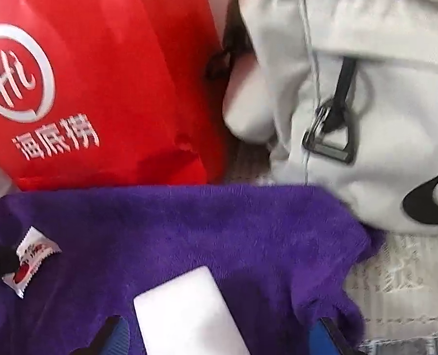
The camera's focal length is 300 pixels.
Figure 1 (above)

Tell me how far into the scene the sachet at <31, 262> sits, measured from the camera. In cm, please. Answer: 22.8
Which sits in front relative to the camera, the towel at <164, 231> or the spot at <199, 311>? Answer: spot at <199, 311>
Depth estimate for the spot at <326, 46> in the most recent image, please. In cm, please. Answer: 14.4
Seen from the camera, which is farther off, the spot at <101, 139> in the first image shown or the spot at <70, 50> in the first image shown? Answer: spot at <101, 139> in the first image shown
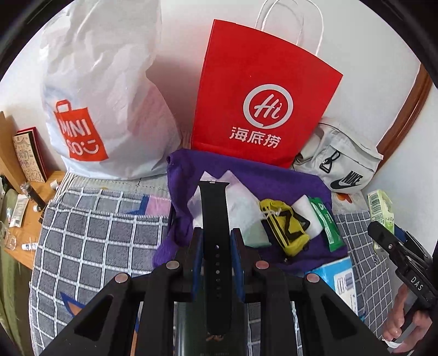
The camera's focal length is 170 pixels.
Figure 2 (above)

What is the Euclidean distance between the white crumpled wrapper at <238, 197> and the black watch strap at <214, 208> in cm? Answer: 10.7
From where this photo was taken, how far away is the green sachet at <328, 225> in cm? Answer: 27.7
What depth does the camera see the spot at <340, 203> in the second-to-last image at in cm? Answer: 17.0
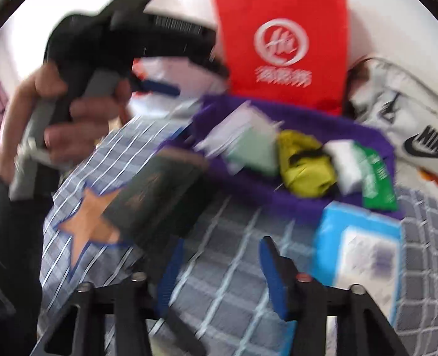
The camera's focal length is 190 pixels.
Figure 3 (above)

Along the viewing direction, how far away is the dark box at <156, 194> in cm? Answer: 18.5
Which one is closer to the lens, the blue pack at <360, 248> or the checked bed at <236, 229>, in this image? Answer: blue pack
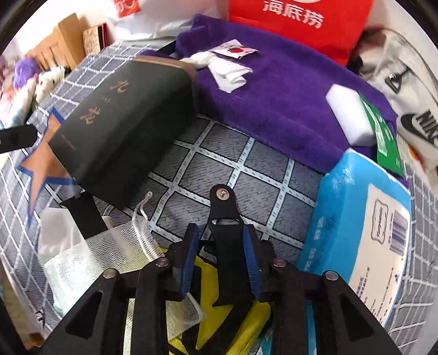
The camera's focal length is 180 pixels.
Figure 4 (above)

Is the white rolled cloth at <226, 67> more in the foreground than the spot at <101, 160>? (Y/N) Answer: N
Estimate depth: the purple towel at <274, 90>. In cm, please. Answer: 18.9
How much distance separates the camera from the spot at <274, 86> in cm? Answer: 19.2
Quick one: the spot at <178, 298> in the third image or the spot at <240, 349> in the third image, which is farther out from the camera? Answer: spot at <178, 298> in the third image
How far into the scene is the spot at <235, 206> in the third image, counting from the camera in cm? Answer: 23.4
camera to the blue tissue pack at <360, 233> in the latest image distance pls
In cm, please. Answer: 7.4
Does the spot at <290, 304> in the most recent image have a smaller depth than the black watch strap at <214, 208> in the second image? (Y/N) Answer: Y
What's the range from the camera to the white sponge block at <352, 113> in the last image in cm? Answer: 15.4
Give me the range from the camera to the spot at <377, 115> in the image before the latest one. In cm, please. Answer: 23.9
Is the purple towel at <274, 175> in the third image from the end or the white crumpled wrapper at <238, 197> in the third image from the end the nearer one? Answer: white crumpled wrapper
